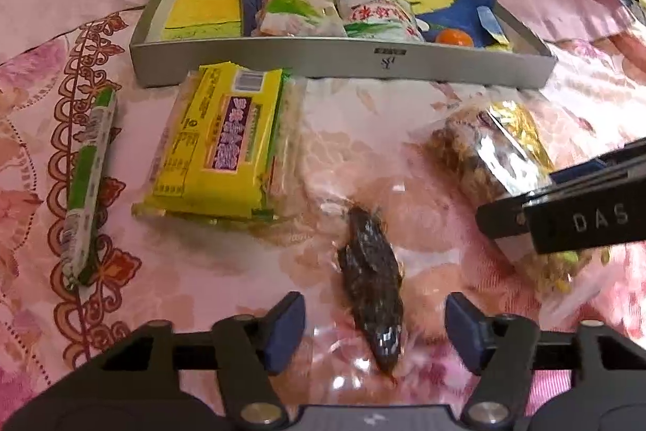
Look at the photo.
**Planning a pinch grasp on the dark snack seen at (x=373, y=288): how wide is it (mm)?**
Around 26mm.

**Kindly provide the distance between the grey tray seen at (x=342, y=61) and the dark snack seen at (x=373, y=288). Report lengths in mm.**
Around 171mm.

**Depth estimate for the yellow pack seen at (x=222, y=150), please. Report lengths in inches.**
Around 6.7in.

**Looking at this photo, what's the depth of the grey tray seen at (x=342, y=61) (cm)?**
Around 26.1cm.

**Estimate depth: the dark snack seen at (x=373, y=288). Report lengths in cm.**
Around 16.4cm.

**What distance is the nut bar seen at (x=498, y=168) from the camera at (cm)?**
Around 20.6cm.

